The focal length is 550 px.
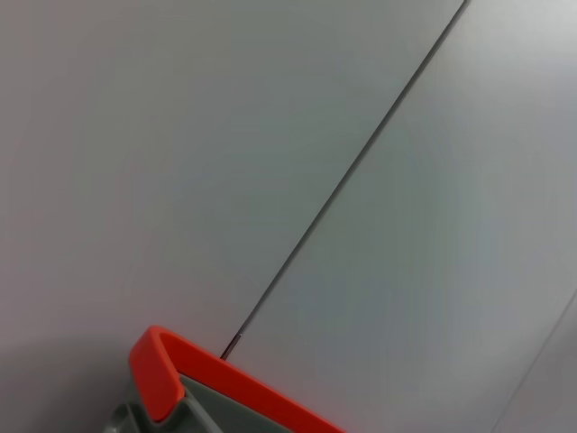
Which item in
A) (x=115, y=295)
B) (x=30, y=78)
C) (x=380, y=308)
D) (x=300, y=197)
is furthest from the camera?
(x=380, y=308)

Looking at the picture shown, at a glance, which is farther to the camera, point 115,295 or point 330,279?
point 330,279

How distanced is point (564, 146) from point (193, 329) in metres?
0.49

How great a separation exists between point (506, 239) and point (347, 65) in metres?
0.29

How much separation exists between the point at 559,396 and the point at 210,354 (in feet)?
1.77

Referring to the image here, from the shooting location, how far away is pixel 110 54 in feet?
1.34

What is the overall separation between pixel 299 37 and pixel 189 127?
12.7 cm

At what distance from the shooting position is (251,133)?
18.54 inches

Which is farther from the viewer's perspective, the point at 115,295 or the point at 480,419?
the point at 480,419

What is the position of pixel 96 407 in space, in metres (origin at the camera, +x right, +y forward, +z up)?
(-0.150, 0.444, -0.150)

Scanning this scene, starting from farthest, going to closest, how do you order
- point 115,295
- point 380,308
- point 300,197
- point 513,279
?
point 513,279 > point 380,308 > point 300,197 > point 115,295

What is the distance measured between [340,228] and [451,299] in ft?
0.59

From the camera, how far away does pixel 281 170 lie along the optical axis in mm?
490

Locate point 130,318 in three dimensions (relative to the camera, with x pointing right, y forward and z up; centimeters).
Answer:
(-12.3, 44.6, -8.0)

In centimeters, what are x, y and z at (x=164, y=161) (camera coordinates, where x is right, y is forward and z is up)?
(-9.4, 43.9, 4.7)

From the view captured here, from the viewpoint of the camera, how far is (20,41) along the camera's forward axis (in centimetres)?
38.1

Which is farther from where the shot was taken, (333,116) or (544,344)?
(544,344)

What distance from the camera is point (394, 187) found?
0.55 m

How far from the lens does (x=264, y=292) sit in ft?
1.65

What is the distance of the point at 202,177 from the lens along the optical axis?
0.46m

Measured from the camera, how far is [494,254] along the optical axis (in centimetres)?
64.0

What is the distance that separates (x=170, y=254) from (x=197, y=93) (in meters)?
0.13

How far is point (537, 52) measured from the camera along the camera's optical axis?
61.8cm
